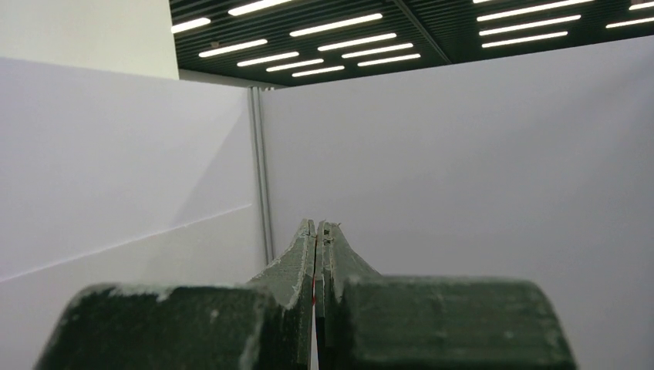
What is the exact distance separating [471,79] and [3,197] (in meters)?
0.92

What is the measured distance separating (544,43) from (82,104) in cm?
435.1

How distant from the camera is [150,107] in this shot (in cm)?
72.7

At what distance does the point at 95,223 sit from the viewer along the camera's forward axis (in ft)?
2.11

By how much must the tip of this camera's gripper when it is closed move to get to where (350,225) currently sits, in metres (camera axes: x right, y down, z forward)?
(0.072, 0.097, 0.823)

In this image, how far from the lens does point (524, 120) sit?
0.73 meters

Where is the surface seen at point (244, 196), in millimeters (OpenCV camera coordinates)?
(-248, 32, 1006)

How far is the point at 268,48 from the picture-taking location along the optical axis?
3.67 m

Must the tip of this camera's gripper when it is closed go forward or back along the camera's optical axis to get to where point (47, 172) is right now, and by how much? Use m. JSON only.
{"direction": "forward", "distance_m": 0.422}

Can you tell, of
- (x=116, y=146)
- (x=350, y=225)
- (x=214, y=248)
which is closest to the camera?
(x=116, y=146)

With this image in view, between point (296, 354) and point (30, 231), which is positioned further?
point (30, 231)

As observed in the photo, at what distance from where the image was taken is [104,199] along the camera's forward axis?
0.66 metres

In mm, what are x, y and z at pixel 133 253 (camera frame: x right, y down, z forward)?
(-417, 145, 711)

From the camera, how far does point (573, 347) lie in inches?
30.11

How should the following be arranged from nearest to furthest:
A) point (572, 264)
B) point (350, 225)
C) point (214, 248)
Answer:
point (572, 264), point (214, 248), point (350, 225)

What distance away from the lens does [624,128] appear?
0.66 metres

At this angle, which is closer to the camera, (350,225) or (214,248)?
(214,248)

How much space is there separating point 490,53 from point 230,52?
9.837ft

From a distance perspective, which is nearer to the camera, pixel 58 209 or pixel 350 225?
pixel 58 209

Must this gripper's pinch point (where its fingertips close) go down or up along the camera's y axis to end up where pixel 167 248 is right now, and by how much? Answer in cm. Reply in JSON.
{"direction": "down", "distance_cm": 13.0}

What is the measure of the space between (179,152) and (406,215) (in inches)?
23.54

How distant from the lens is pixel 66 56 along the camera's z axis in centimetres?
84.5

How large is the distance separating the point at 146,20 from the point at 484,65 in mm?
991

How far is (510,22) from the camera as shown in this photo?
316.7 cm

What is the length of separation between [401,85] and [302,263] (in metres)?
0.81

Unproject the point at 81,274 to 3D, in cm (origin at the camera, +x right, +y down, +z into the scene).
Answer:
(-46.5, 16.9, 62.5)

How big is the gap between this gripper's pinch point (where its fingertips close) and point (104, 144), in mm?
670
